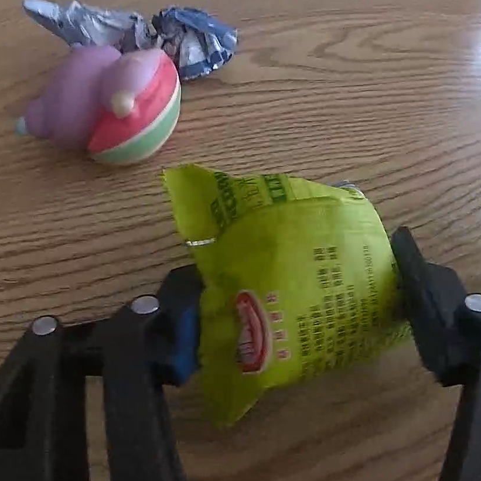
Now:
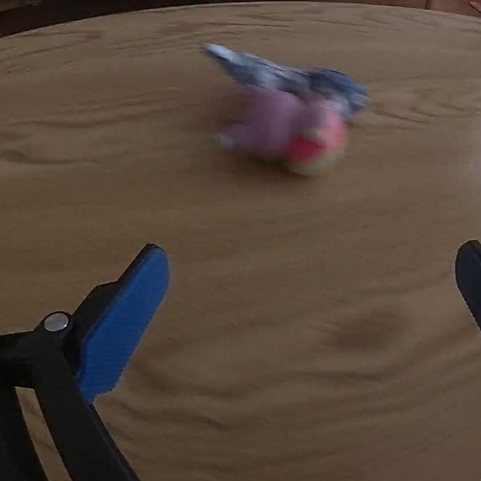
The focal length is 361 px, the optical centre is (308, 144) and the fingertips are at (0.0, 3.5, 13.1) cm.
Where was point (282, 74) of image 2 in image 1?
[113, 23]
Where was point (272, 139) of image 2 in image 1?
[62, 117]
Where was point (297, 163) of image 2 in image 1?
[99, 148]
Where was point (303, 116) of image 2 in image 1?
[107, 79]
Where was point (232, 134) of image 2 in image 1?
[27, 115]
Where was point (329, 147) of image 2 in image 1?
[133, 121]
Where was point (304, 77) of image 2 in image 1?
[144, 22]
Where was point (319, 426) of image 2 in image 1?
out of view
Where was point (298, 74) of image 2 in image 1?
[141, 20]
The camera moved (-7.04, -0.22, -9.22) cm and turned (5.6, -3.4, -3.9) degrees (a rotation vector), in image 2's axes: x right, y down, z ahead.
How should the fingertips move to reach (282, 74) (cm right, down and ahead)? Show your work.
Match in image 1: (113, 23)
Lens distortion: too large to triangulate
Depth by eye ≈ 27.1 cm
Right of the camera = (x - centre x) * depth / focal length = (282 - 308) * 27.1 / 361 = -2.0 cm
Down from the camera = (y - centre y) * depth / focal length = (74 - 144) * 27.1 / 361 = -5.3 cm
Offset = (right, down, depth) - fingertips = (-2.0, -5.3, 27.1) - (0.0, 3.5, 13.1) = (-2.0, -8.8, 14.0) cm
Is that point where the fingertips would close? no
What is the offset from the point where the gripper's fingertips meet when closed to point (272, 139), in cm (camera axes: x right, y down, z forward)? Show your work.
Match in image 1: (62, 117)
Lens distortion: too large to triangulate
Depth by eye ≈ 22.7 cm
Right of the camera = (x - centre x) * depth / focal length = (272 - 308) * 22.7 / 361 = -2.3 cm
Down from the camera = (y - centre y) * depth / focal length = (139 - 144) * 22.7 / 361 = -0.3 cm
Offset = (right, down, depth) - fingertips = (-2.3, -0.3, 22.7) - (0.0, 3.5, 13.1) = (-2.3, -3.8, 9.6) cm
Is that point where the fingertips would close? no
